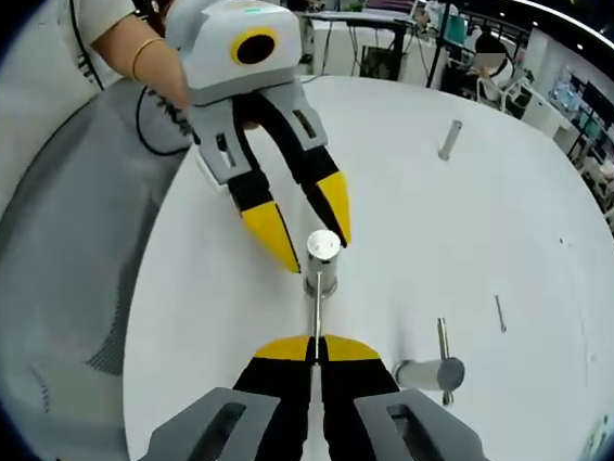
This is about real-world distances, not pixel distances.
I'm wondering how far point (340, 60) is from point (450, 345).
About 2060mm
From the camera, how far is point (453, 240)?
About 204mm
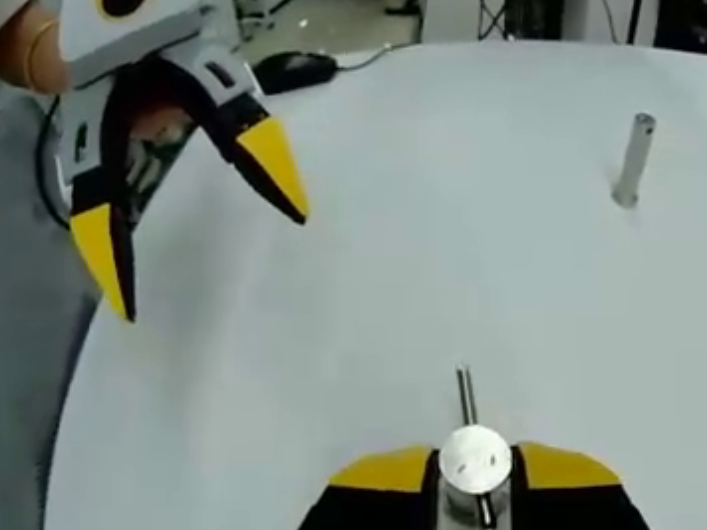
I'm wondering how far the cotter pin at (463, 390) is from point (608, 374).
About 68mm
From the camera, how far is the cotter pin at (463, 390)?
About 173mm
